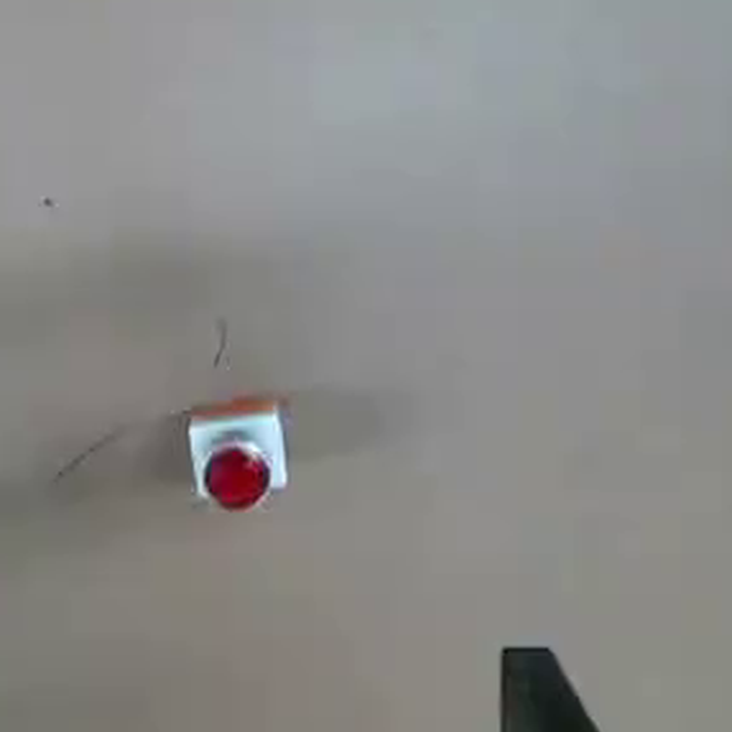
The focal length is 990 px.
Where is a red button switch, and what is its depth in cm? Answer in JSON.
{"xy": [235, 457], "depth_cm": 37.4}
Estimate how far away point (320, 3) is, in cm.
42.6
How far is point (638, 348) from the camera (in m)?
0.45
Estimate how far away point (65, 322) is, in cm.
44.5
